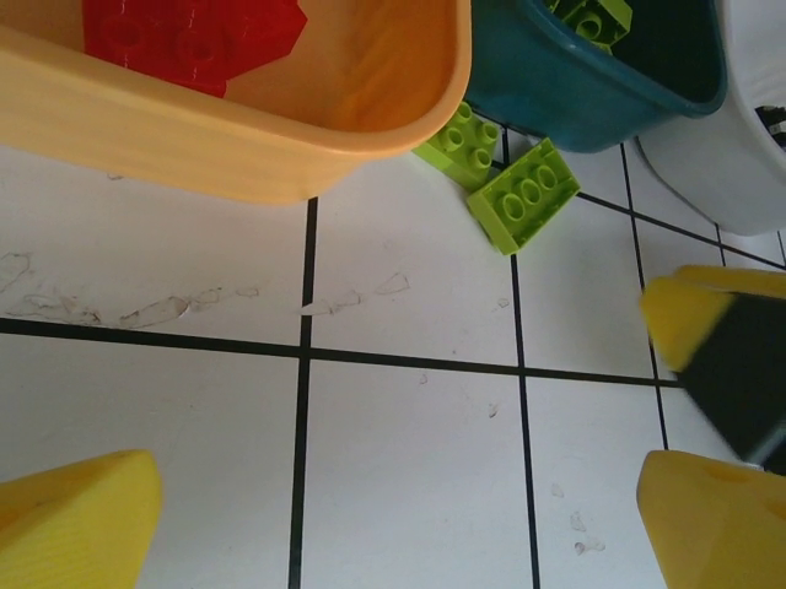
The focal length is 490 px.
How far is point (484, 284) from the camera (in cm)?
21.3
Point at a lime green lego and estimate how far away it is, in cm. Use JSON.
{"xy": [517, 203], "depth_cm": 22.0}
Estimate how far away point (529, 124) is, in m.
0.233
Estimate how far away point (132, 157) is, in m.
0.130
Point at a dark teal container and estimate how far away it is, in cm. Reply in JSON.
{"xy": [542, 80], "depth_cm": 19.8}
